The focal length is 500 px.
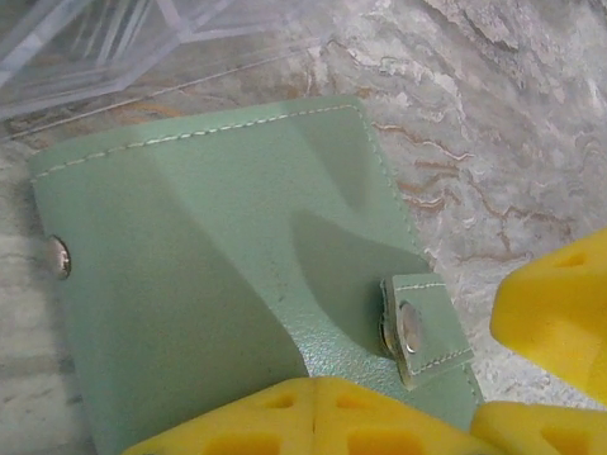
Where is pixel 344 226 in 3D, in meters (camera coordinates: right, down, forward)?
(0.009, 0.000, 0.108)

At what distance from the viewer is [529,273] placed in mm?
101

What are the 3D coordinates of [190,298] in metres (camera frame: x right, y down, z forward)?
(-0.019, 0.012, 0.086)

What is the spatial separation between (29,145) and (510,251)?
155mm

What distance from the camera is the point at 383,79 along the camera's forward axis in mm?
153

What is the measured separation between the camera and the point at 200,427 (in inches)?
2.78

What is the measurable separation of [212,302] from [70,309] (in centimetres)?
2.3

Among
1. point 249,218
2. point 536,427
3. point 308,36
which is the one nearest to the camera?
point 536,427

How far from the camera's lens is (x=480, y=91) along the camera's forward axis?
18.9 centimetres

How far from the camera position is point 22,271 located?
83 millimetres

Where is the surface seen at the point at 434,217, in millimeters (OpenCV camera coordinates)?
(41, -3, 155)

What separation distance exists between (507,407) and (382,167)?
0.064 meters

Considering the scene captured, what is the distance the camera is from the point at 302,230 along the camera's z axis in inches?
3.97

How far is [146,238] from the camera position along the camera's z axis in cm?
8.3

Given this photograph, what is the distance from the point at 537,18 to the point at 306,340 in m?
0.220

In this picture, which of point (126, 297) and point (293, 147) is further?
point (293, 147)

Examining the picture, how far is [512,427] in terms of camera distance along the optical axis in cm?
6.7

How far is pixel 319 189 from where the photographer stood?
106mm

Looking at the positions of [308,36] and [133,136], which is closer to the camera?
[133,136]

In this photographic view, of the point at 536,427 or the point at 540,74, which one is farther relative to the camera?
the point at 540,74

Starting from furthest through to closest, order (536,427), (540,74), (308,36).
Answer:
(540,74), (308,36), (536,427)

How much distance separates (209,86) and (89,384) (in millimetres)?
67

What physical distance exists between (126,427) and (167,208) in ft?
0.120
